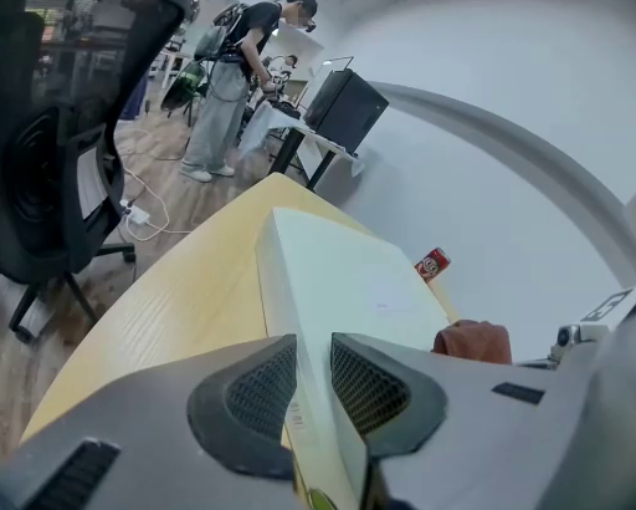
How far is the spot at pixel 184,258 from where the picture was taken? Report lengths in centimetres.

about 15.2 cm

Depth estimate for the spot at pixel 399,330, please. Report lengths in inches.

about 6.3 in

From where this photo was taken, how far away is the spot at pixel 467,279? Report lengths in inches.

about 31.6 in

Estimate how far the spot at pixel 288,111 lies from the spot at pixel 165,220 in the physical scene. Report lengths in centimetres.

about 119.9 cm

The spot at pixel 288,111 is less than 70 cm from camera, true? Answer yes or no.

no

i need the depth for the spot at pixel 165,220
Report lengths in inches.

about 35.8 in

